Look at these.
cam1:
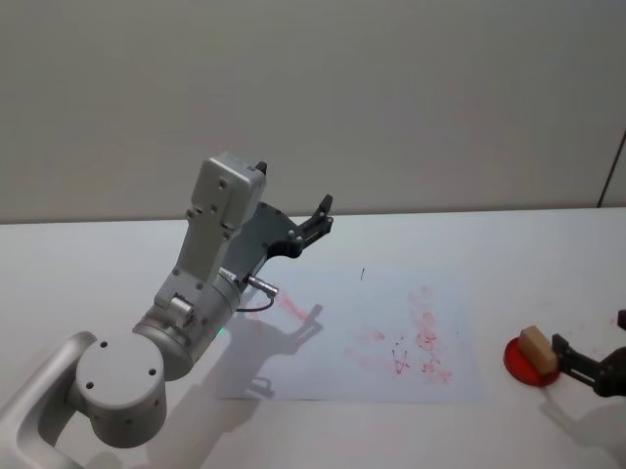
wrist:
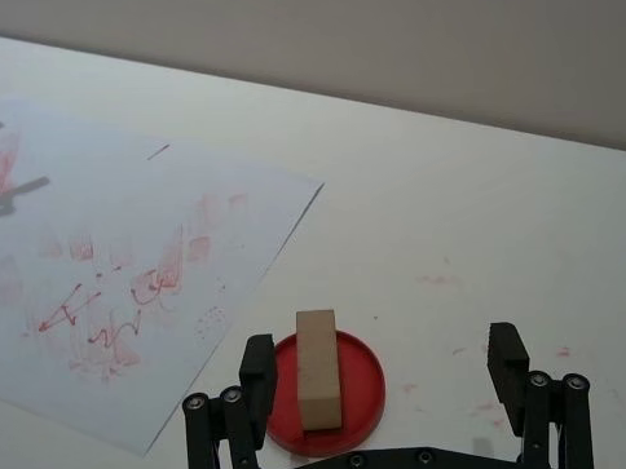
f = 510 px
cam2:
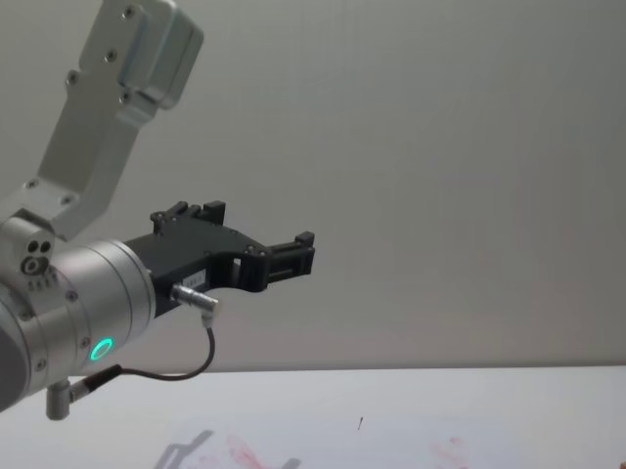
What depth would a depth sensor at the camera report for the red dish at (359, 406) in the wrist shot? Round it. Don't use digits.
Eleven inches
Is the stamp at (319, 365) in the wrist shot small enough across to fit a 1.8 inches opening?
Yep
